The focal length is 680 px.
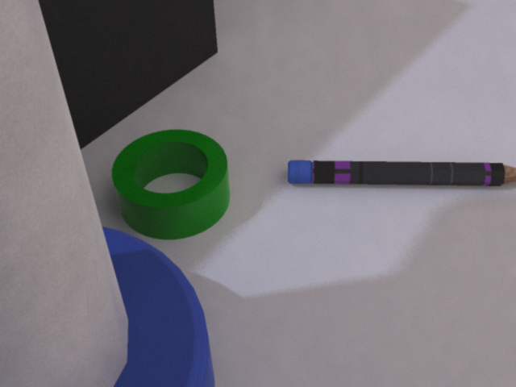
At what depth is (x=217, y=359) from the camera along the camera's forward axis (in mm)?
239

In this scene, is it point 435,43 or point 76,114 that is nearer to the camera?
point 76,114

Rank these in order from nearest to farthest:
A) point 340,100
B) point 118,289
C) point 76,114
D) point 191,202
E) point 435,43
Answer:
point 118,289 → point 191,202 → point 76,114 → point 340,100 → point 435,43

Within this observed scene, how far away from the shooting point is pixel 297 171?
29.4 cm

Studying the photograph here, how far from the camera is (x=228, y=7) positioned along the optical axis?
1.352 ft

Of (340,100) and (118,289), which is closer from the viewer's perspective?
(118,289)

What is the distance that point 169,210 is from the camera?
268 mm

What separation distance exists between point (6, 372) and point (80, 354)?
0.064 ft

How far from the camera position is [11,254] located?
0.450ft

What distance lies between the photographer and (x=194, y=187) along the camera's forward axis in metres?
0.27

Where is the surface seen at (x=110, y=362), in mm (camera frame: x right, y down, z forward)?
(-41, 47, 189)

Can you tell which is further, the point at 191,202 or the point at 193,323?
the point at 191,202

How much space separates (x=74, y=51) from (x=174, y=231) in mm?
91

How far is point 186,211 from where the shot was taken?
0.27 metres

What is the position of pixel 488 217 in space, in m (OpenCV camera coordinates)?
(0.096, 0.010, 0.284)

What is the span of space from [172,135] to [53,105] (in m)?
0.16

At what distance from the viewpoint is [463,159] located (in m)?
0.31

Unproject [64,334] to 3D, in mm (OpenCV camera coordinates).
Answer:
(-46, 33, 162)

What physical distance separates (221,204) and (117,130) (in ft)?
0.26

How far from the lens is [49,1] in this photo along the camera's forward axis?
27.2cm

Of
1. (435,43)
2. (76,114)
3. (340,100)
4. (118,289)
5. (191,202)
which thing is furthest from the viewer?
(435,43)

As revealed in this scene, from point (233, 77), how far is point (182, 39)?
3.3cm

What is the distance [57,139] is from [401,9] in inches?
12.21
